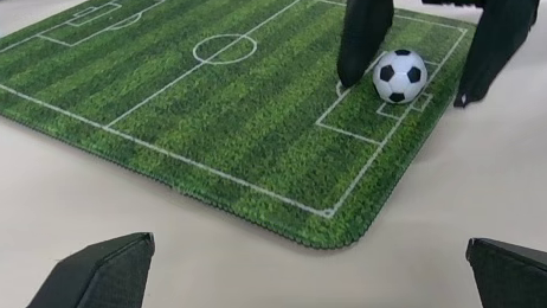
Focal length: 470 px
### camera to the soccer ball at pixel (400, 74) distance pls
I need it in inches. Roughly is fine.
8 in.

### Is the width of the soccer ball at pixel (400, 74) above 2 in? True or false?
False.

